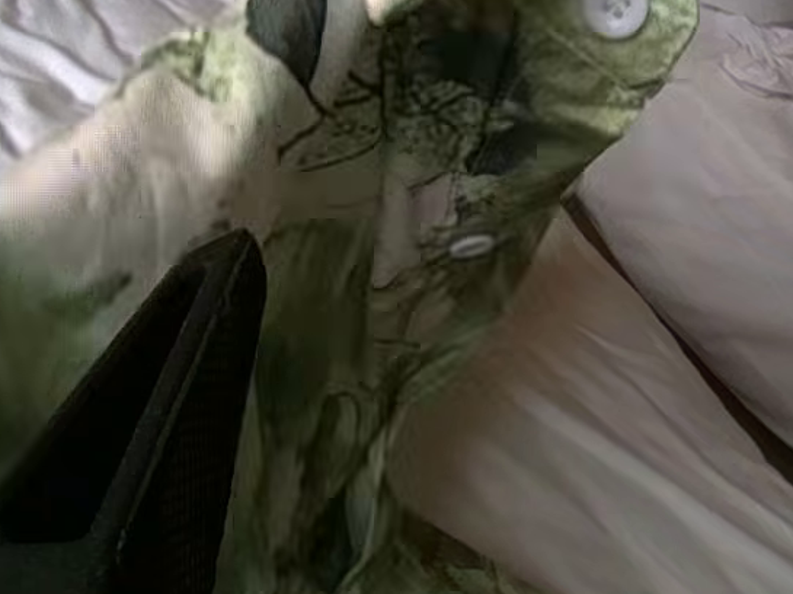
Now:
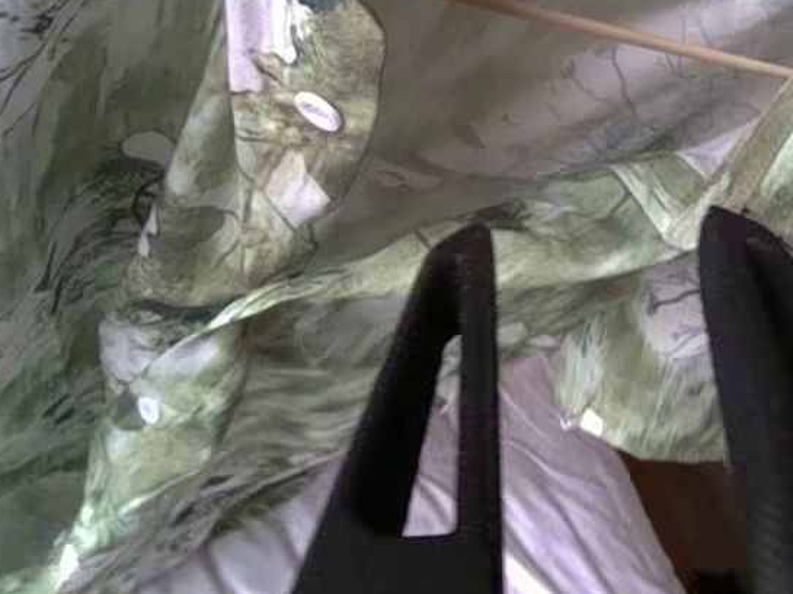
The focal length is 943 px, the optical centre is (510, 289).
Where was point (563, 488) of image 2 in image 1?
[631, 364]
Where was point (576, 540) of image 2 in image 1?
[659, 416]
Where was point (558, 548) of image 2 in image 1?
[640, 422]
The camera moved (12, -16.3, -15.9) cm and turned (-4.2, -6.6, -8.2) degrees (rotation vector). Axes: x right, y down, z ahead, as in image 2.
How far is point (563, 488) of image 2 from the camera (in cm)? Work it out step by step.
In image 1: (631, 364)
Lens distortion: small
With the camera's turn undone = (631, 364) rotated by (4.2, 6.6, 8.2) degrees = (735, 320)
Shift in x = 735 - 563 = 172 px
Pixels from centre = 735 - 510 = 225 px
Depth = (focal length × move right - pixels from centre × move ahead) / shift = (943 × 12 - 225 × (-15.9)) / 172 = (11316 - (-3577.5)) / 172 = 14893.5 / 172 = 86.6 cm
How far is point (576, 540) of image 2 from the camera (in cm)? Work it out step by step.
In image 1: (659, 416)
Lens distortion: small
With the camera's turn undone = (659, 416) rotated by (4.2, 6.6, 8.2) degrees = (756, 377)
Shift in x = 756 - 576 = 180 px
Pixels from centre = 756 - 510 = 246 px
Depth = (focal length × move right - pixels from centre × move ahead) / shift = (943 × 12 - 246 × (-15.9)) / 180 = (11316 - (-3911.4)) / 180 = 15227.4 / 180 = 84.6 cm
